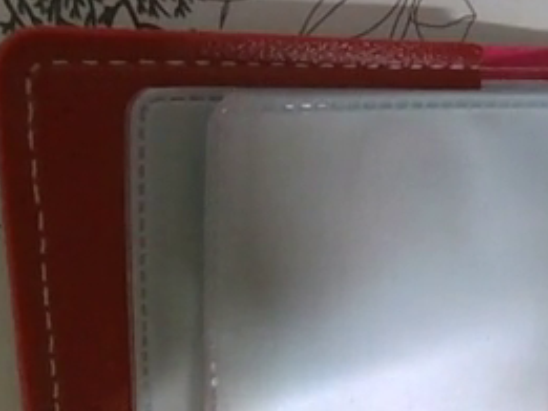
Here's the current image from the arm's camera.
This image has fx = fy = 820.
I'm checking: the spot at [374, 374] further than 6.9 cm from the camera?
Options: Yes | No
Yes
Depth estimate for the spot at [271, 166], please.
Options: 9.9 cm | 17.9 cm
9.9 cm
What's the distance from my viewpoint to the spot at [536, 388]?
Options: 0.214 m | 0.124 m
0.124 m
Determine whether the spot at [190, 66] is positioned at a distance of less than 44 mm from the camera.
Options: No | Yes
No
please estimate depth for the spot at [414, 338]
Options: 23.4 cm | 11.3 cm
11.3 cm
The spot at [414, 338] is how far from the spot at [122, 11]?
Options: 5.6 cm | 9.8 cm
5.6 cm
